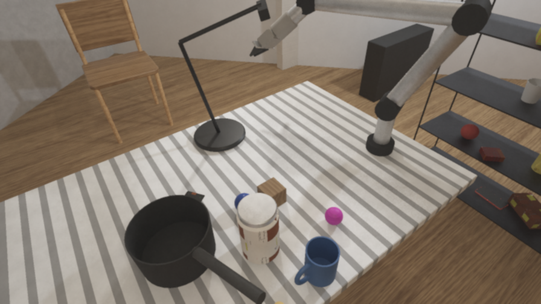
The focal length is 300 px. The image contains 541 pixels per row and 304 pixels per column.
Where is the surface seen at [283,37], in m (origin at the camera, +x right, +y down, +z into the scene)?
(0.040, -0.356, 0.946)

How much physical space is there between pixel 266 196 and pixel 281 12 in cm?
241.4

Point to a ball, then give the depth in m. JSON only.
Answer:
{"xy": [334, 216], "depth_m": 0.694}

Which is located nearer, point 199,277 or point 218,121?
point 199,277

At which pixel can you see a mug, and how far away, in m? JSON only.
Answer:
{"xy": [322, 256], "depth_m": 0.650}

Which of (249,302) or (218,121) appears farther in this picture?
(218,121)

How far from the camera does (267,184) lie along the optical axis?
0.756 metres

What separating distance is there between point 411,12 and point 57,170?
7.196ft

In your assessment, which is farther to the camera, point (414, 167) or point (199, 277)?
point (414, 167)

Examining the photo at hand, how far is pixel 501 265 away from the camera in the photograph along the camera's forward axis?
4.573 ft

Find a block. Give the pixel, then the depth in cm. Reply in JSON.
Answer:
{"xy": [273, 190], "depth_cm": 74.0}

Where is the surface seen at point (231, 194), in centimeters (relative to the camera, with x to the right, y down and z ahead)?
(-10.3, 11.3, 80.5)

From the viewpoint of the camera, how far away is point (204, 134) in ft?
3.212

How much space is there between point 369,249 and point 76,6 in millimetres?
2242

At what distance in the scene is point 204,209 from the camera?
0.659 m

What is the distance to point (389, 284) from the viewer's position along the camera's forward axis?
1344 mm

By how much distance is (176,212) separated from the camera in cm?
71.6

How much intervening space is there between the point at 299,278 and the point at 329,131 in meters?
0.545

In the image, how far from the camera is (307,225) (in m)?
0.722

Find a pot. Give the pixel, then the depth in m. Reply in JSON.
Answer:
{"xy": [175, 238], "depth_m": 0.703}

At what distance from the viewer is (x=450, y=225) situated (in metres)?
1.565
